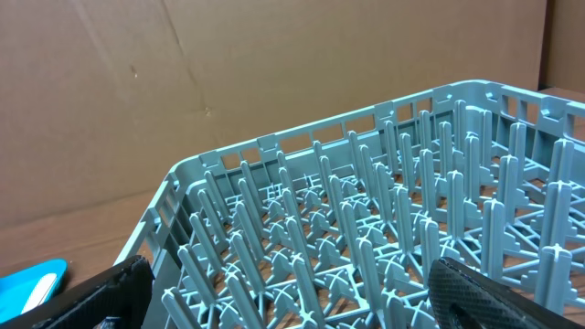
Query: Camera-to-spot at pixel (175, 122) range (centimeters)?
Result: 59.2
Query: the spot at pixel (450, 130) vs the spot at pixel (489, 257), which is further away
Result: spot at pixel (450, 130)
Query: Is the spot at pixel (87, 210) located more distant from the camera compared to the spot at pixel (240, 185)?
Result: Yes.
